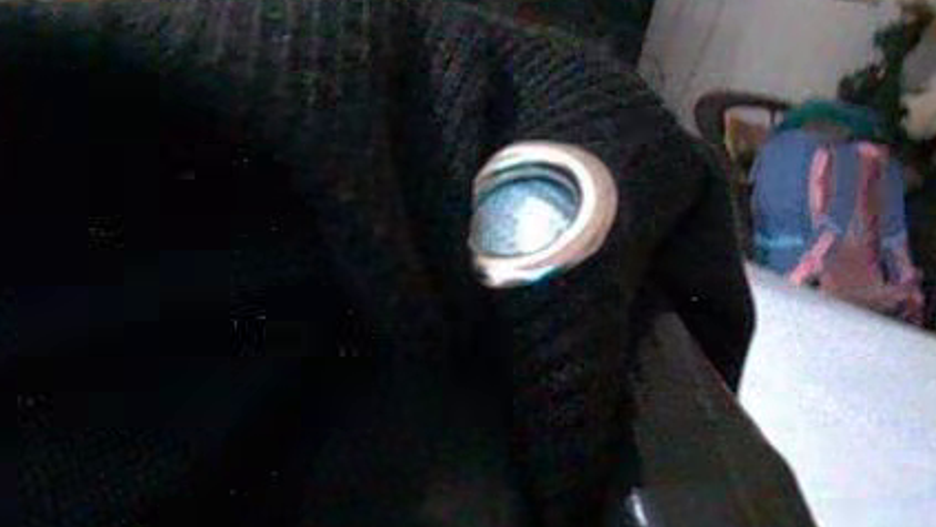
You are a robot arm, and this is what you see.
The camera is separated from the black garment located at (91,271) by 3 in.
